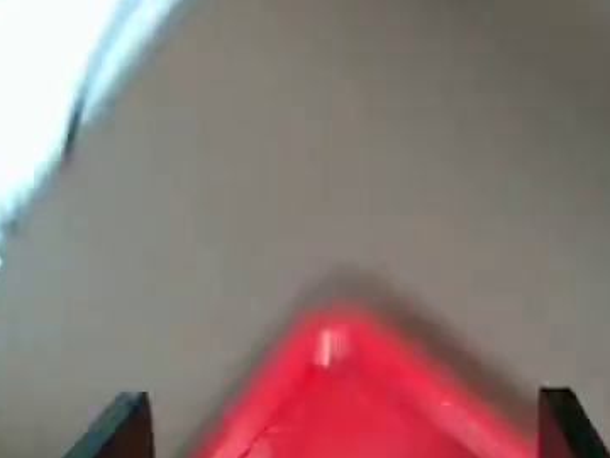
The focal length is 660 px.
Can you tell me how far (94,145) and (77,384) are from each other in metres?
0.157

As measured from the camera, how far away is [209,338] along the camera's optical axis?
1.426 ft

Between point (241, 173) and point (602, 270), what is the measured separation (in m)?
0.231

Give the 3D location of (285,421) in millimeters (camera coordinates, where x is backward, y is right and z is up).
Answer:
(-413, -10, -115)

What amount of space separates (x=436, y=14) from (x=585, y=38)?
3.69 inches

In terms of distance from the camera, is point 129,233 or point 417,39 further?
point 129,233

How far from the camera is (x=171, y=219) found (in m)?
0.444

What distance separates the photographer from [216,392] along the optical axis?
1.418ft

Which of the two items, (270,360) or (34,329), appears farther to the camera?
(34,329)

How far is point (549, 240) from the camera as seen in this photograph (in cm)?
37.9

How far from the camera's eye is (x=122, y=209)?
454 millimetres

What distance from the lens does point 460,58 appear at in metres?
0.395

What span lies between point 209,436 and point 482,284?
7.66 inches

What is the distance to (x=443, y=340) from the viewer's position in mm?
394

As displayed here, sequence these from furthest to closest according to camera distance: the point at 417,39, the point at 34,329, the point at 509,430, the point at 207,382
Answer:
1. the point at 34,329
2. the point at 207,382
3. the point at 417,39
4. the point at 509,430

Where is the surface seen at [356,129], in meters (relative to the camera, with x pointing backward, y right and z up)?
(-0.412, 0.033, 0.063)

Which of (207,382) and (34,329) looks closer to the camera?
(207,382)

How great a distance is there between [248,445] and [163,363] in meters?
0.078

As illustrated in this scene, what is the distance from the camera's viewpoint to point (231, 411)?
42.8 cm

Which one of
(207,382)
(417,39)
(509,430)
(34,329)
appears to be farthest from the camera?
(34,329)

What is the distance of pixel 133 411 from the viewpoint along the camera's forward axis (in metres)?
0.140

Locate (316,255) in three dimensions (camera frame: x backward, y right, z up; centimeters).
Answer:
(-41.7, 0.8, -1.6)

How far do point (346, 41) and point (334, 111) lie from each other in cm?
4.6
